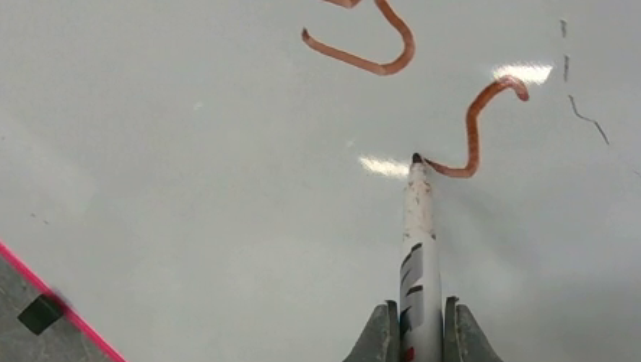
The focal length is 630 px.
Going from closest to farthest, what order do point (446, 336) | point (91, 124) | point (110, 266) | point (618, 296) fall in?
point (446, 336) < point (618, 296) < point (91, 124) < point (110, 266)

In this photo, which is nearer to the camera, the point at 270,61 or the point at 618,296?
the point at 618,296

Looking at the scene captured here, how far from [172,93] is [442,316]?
0.133 m

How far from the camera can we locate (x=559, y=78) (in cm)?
15.4

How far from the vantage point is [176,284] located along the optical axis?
0.866 feet

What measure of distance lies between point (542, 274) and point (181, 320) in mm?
159

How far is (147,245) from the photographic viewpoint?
10.33 inches

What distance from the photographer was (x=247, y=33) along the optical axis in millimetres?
198

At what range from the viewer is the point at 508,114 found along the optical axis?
16.5 cm

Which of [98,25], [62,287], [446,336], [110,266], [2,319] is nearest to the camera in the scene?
[446,336]

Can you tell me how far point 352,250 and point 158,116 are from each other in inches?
3.21

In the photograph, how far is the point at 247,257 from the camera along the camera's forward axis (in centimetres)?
23.8

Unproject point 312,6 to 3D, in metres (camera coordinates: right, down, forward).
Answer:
(-0.001, -0.048, 0.183)

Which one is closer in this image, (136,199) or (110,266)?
(136,199)

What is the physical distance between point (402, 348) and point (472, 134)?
0.271 feet

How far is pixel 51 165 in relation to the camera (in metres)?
0.270

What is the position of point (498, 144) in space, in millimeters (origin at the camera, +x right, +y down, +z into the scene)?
(50, -10, 170)

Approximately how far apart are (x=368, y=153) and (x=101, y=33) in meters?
0.101

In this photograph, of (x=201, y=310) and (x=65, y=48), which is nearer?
(x=65, y=48)

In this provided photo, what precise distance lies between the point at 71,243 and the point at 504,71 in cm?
20.3

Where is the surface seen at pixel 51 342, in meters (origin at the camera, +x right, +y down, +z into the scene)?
(-0.134, 0.083, 0.336)

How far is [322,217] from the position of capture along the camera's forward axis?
8.34 inches

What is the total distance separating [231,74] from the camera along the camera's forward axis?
20.7 centimetres
